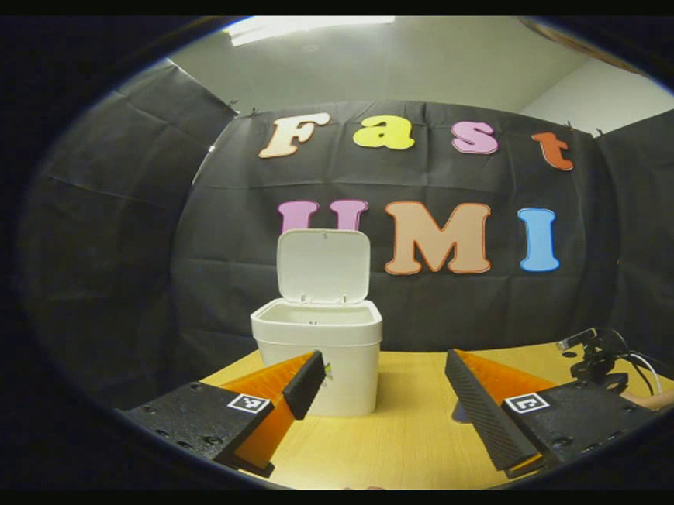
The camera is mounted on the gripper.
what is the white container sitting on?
It's sitting on a light wooden table.
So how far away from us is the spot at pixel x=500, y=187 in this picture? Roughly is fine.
27 in
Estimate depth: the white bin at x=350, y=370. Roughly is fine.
14 in
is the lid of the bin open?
Yes, the lid is standing open.
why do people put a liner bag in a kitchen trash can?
It keeps the can clean and makes the trash easy to carry out.
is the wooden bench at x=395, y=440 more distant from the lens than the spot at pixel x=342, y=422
No
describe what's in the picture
A fisheye view shows two black and orange gripper fingers in front of an open white bin on a wooden table, with colorful letters spelling "Fast UMI" on a black backdrop.
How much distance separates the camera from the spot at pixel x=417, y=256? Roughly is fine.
30 in
